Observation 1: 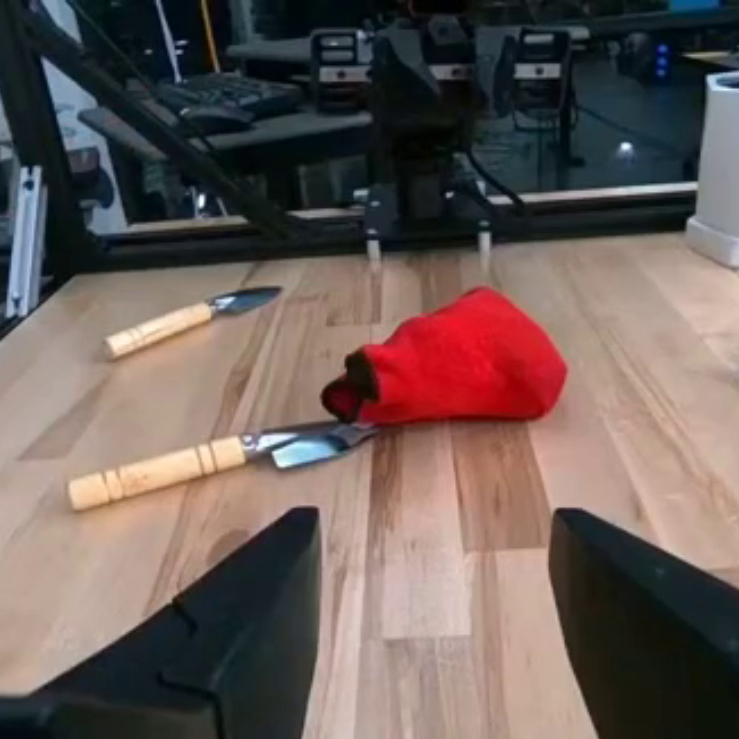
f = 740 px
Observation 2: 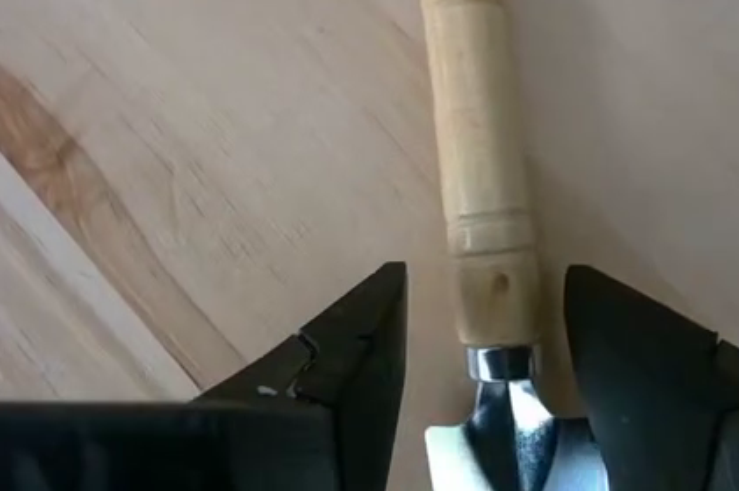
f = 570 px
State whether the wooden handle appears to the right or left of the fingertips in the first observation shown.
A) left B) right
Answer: A
